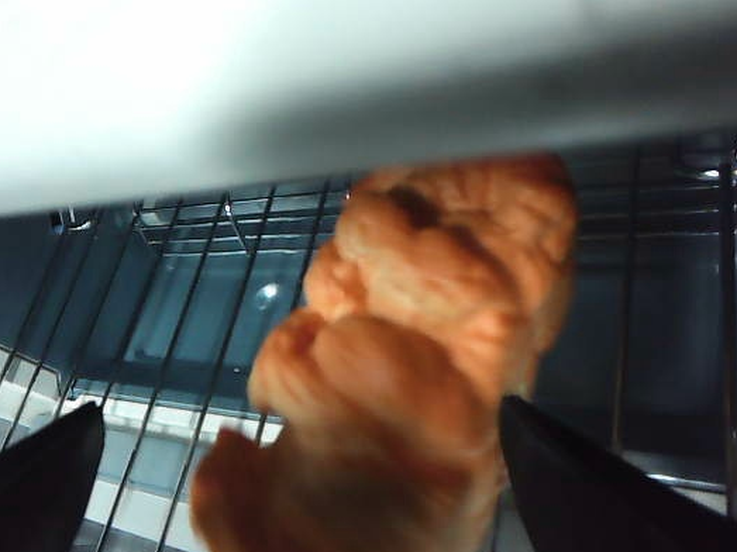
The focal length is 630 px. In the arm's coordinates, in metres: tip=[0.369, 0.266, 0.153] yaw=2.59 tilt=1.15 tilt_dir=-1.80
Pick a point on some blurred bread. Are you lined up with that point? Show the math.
Blurred bread: at (405, 382)
Spot straight below the gripper: (306, 419)
Offset right in the image: about 0.020 m
Offset up in the image: about 0.004 m
Image right, in the arm's axes = (cos(yaw), sin(yaw)) = (cos(2.59), sin(2.59)) = (-0.852, 0.524)
Image up, in the arm's axes = (-sin(yaw), cos(yaw)) = (-0.524, -0.852)
Move = offset right * image right + offset up * image up = 0.020 * (-0.852, 0.524) + 0.004 * (-0.524, -0.852) = (-0.019, 0.007) m
Goal = tip + move = (0.369, 0.266) + (-0.019, 0.007) = (0.350, 0.273) m
Distance to move = sqrt((-0.019)^2 + 0.007^2) = 0.02025 m
Lined up (within 0.02 m)? 0.02025 >= 0.02, so no
